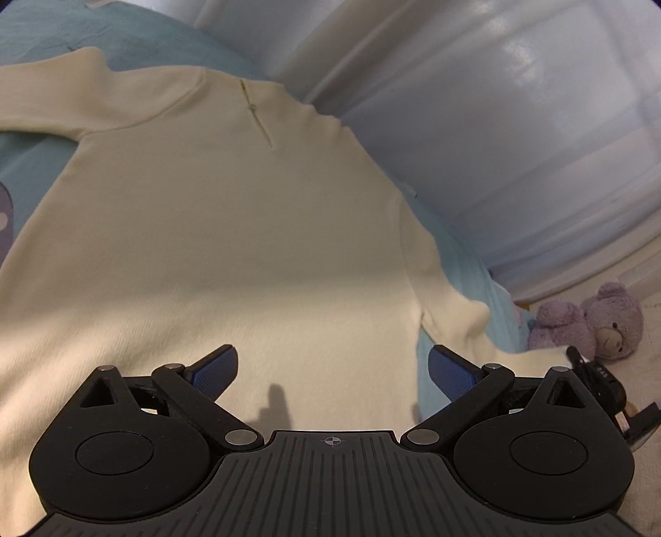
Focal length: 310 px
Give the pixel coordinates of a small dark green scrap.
Not in this picture
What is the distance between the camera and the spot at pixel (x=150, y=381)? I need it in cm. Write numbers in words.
Eight centimetres
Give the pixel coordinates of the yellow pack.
Not in view
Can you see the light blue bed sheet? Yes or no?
Yes
